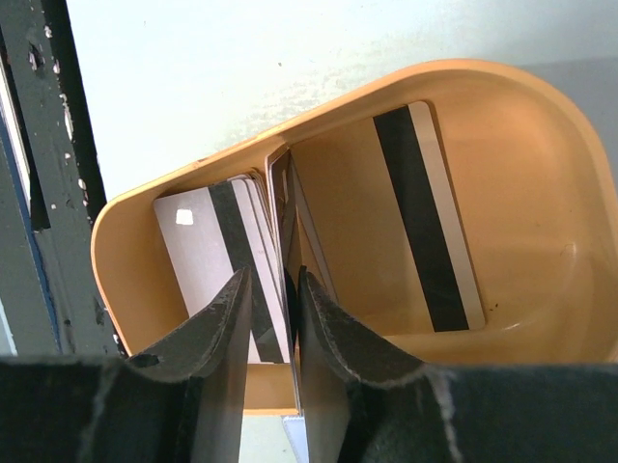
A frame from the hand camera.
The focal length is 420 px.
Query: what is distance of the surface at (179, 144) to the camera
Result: I'd say 19.6 cm.
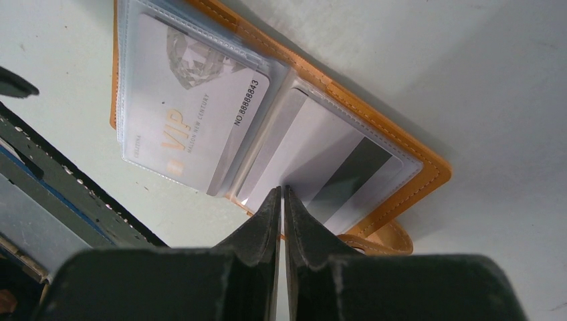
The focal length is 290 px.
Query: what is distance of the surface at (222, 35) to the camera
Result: I'd say 10.7 cm.
